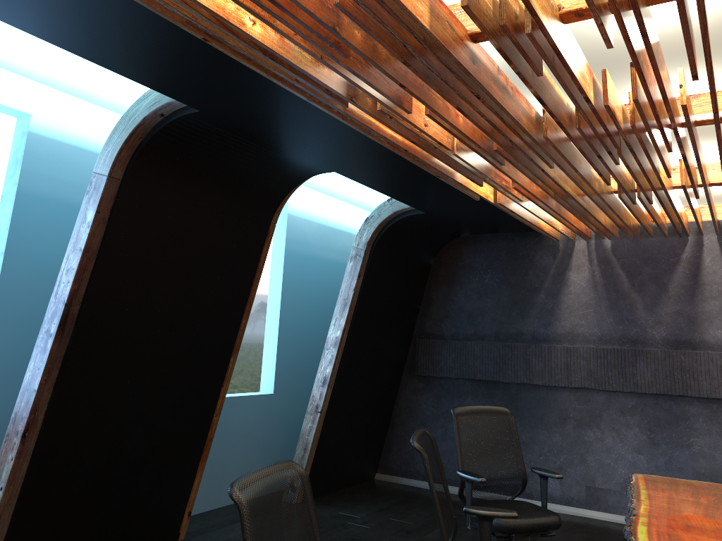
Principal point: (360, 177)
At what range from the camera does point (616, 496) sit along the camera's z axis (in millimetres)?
6401

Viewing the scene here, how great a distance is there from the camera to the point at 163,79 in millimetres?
3435

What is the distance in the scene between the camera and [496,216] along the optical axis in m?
6.65

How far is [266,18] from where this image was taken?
8.21ft

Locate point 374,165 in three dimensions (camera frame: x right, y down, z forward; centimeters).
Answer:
(10, -10, 491)

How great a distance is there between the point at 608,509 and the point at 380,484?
259cm

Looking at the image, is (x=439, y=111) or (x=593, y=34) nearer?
(x=439, y=111)

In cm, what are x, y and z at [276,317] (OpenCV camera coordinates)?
(-100, 164, 727)

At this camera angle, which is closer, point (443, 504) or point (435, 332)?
point (443, 504)

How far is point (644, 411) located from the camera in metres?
6.46

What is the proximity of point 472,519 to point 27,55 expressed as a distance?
4.57 meters

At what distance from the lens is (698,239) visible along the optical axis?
21.6 feet

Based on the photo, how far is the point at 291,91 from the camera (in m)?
3.21

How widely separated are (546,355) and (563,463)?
3.74 ft

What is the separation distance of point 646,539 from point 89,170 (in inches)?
185

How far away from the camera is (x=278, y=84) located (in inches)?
135

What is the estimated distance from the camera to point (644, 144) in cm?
377

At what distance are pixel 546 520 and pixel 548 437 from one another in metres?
2.86

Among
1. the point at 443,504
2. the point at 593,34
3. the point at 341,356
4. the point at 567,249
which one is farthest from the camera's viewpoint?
the point at 567,249

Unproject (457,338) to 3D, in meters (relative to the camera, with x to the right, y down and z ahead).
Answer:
(1.20, 2.00, 7.69)

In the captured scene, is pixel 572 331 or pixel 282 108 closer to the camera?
pixel 282 108

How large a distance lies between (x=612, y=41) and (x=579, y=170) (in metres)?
1.96

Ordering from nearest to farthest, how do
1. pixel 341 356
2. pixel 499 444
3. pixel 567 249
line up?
1. pixel 499 444
2. pixel 341 356
3. pixel 567 249
